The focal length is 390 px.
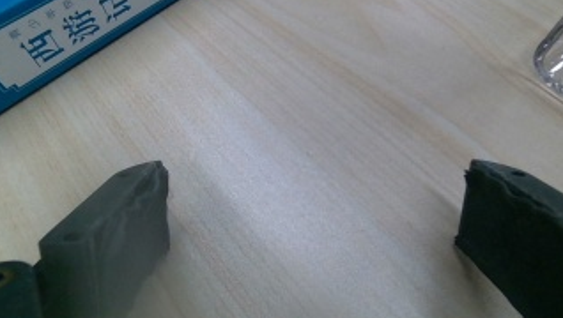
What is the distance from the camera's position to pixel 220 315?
0.09 m

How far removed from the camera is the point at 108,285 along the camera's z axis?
65 millimetres

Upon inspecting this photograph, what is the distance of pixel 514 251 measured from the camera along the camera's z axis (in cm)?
7.3

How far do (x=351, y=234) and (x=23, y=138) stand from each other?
103 mm

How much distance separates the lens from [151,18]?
143mm

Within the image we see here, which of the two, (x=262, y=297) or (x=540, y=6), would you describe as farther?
(x=540, y=6)

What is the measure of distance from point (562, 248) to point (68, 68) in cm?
14.3

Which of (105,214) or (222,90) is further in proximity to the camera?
(222,90)

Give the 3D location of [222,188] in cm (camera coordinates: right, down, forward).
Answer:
(-1.7, 0.8, 10.9)

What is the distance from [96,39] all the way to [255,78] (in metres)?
0.06

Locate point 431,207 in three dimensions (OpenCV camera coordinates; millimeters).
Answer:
(41, 13, 106)

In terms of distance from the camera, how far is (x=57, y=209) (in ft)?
0.35

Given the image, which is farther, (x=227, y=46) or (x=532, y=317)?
(x=227, y=46)

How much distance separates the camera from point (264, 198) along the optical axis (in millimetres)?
107

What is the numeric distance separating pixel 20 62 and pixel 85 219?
8.0 cm

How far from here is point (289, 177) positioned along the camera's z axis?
4.35 inches

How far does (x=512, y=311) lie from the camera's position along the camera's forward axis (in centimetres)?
9.2

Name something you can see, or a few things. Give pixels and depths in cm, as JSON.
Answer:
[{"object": "book", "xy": [38, 9], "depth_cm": 11.1}]
